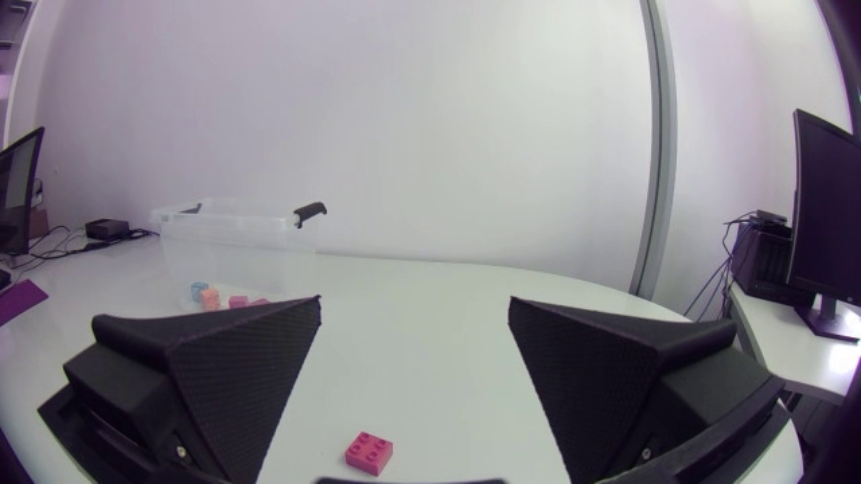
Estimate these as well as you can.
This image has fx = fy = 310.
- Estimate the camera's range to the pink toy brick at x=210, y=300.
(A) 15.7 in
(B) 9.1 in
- A
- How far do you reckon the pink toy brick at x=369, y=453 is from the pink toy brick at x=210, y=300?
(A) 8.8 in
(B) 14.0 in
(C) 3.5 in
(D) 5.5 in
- B
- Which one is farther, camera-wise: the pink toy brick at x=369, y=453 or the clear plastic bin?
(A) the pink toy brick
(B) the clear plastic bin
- B
